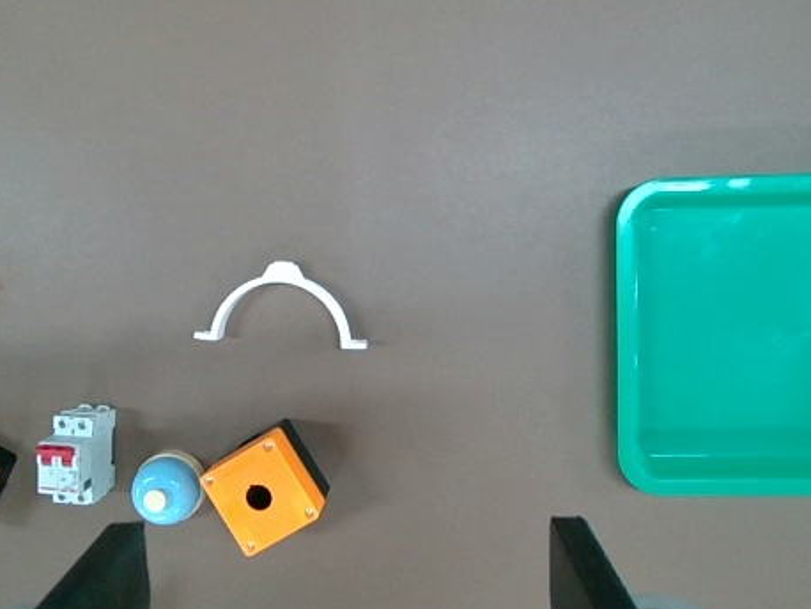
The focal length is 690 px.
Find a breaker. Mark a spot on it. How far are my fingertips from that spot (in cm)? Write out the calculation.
Where the fingertips would meet: at (348, 532), depth: about 16.4 cm
Breaker: at (77, 455), depth: about 56.4 cm
Ahead = object depth - fingertip depth = 56.4 - 16.4 = 40.0 cm
Right of the fingertips: about -25.1 cm
Down from the fingertips: about 8.4 cm
Total distance = sqrt(ahead^2 + right^2 + down^2) = sqrt(40.0^2 + (-25.1)^2 + 8.4^2) = 48.0 cm
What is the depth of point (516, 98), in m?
0.586
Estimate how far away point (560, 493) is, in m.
0.606
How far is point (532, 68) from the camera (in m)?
0.583
